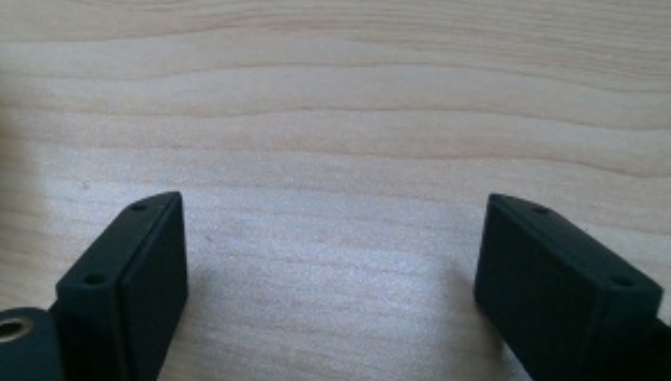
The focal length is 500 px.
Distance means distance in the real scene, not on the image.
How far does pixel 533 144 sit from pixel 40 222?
0.12 m

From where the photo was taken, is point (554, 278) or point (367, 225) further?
point (367, 225)

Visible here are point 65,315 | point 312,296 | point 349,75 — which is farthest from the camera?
point 349,75

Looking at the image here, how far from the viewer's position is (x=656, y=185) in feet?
0.41

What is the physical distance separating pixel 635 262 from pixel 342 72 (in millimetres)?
83

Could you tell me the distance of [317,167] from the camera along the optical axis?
0.403ft

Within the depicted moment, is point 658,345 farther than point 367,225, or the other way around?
point 367,225

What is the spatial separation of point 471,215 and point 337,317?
40mm

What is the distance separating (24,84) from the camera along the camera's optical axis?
130 mm

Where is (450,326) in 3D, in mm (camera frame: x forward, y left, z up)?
(106, -24, -28)

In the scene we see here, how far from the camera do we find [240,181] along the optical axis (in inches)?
4.70

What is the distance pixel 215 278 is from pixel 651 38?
5.49 inches

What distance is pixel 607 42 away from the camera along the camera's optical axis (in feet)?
0.49

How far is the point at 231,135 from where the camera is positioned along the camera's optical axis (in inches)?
4.95

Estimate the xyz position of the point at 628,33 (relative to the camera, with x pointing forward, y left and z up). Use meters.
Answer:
(0.153, -0.084, 0.045)

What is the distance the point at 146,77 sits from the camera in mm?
133

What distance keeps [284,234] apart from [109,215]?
1.61 inches

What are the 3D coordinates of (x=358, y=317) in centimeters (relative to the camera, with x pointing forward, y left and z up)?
(10.5, -0.5, -2.7)

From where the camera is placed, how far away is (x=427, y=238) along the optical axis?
0.12 m

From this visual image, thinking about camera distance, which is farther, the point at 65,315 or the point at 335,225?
the point at 335,225

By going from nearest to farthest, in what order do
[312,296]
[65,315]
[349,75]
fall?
[65,315] < [312,296] < [349,75]

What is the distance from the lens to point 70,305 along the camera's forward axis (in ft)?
0.20

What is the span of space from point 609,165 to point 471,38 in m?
0.05
